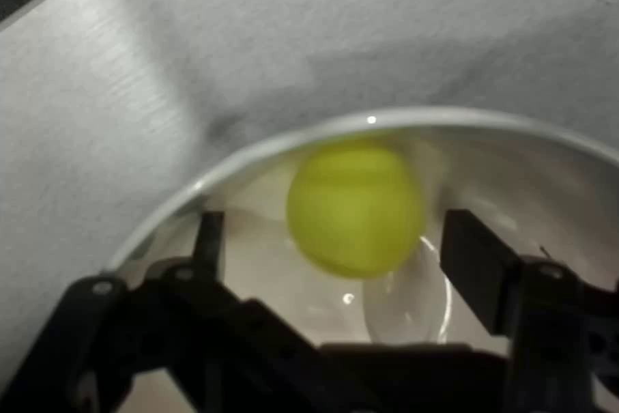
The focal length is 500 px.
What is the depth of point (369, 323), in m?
0.20
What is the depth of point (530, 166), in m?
0.18
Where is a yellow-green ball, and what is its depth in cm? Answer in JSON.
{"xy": [356, 207], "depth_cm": 16.2}
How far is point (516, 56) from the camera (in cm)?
17.3
